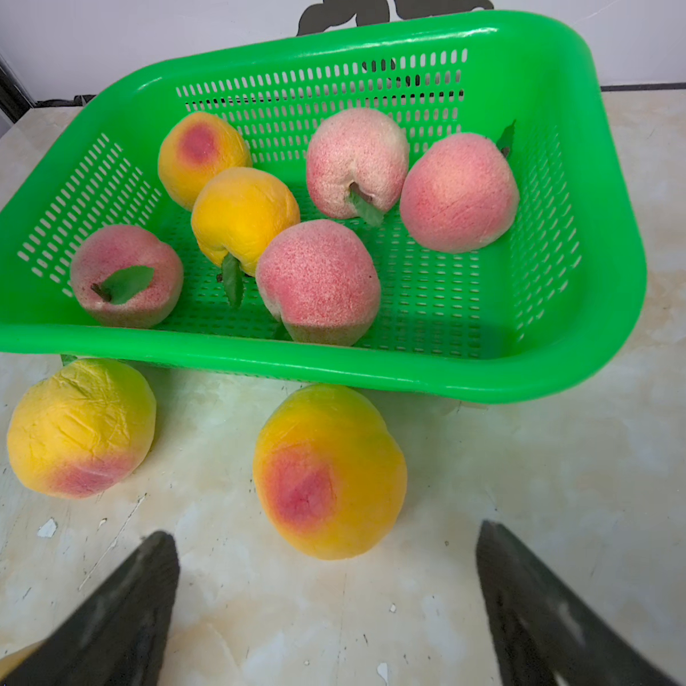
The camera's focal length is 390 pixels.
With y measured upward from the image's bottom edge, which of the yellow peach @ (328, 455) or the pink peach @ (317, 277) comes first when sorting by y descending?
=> the pink peach
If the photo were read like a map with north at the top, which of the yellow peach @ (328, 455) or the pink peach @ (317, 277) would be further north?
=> the pink peach
